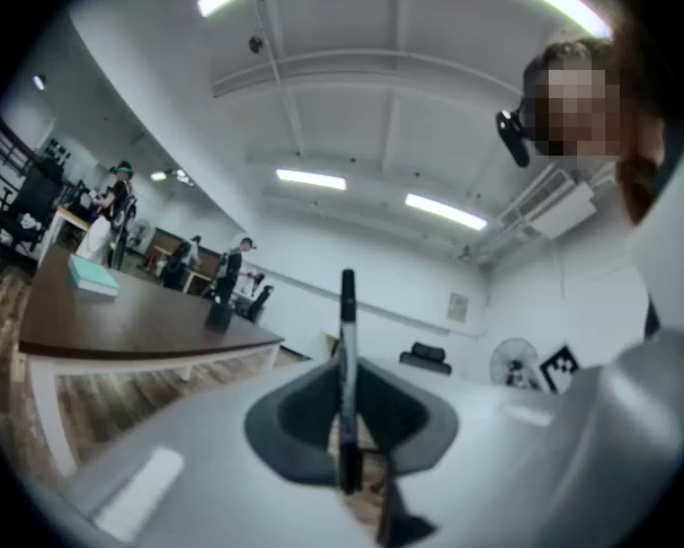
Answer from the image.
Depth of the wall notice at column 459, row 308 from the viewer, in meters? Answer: 3.16 m
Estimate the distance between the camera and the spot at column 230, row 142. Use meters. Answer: 2.44 m
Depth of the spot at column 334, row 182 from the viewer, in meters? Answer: 2.38 m
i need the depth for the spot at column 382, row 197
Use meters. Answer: 3.06 m
